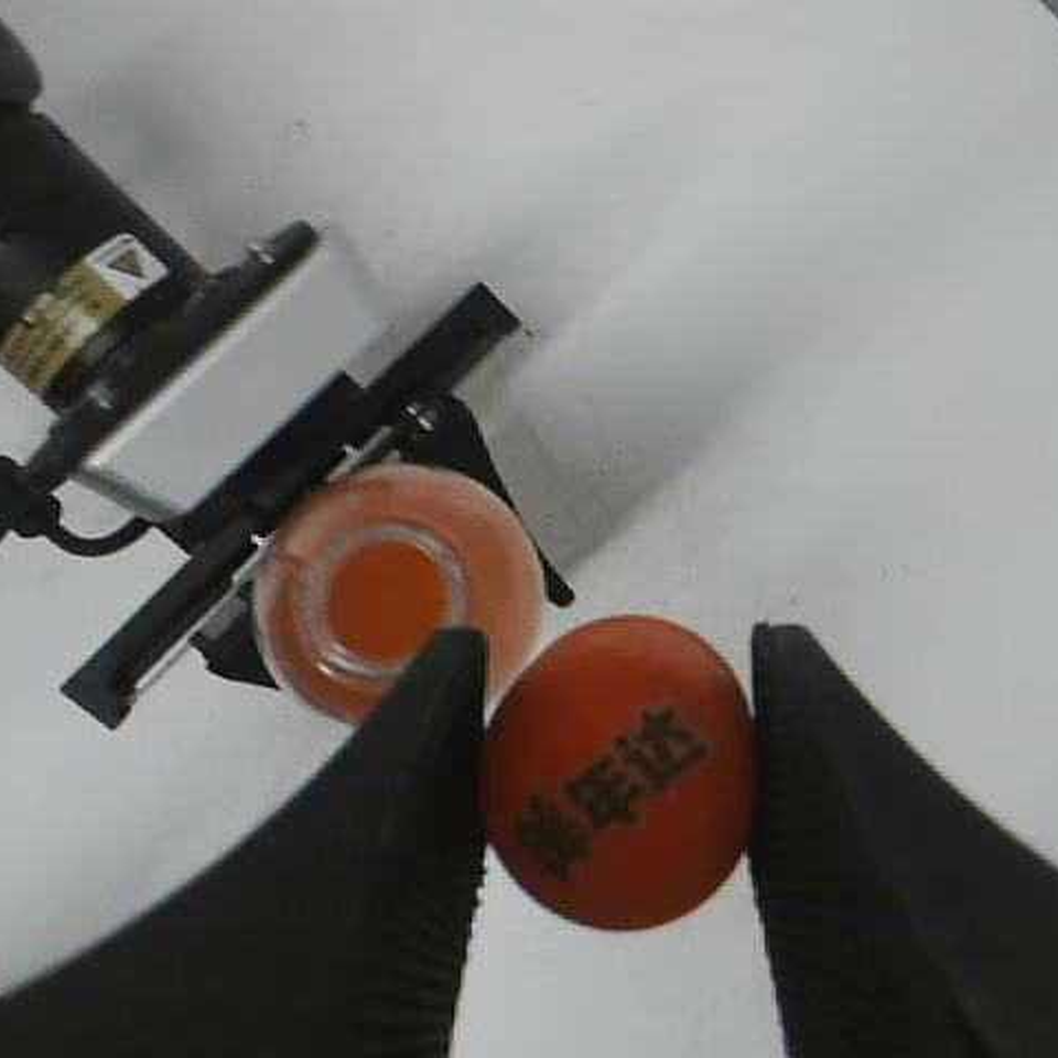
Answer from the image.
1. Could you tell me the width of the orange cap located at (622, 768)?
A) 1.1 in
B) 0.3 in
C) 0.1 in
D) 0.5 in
A
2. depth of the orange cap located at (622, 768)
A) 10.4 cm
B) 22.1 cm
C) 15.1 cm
A
